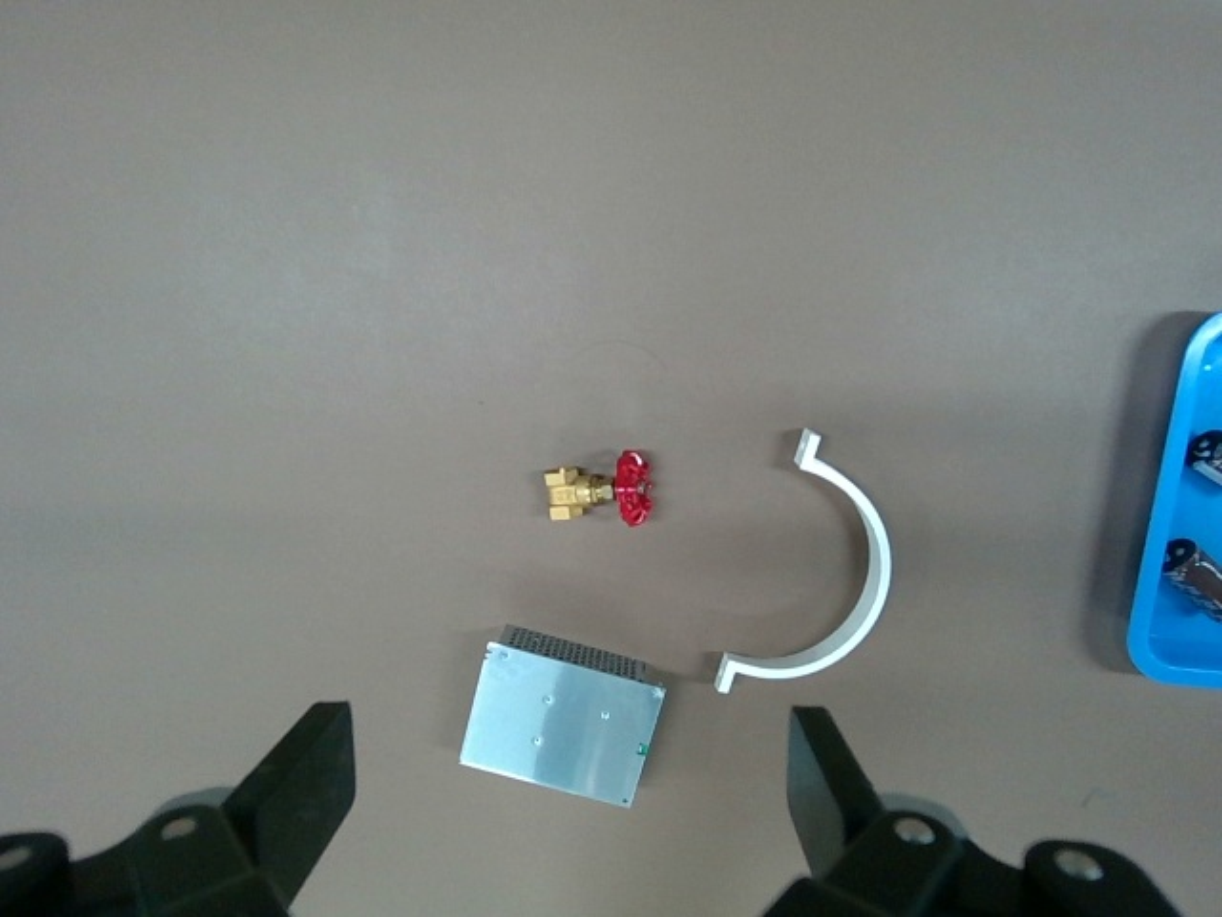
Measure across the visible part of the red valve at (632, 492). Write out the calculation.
True span ≈ 5.0 cm
Opposite edges: (632, 451), (632, 526)
Span in the image = 526 - 451 = 75 px
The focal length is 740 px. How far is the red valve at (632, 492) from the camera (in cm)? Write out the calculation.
Depth = focal length · true span / span in the image = 740 · 5.0 / 75 = 49.3 cm
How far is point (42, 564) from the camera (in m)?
0.56
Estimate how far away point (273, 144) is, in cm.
50.6
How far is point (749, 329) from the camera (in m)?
0.52
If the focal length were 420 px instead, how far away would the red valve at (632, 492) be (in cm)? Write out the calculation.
Depth = focal length · true span / span in the image = 420 · 5.0 / 75 = 28.0 cm
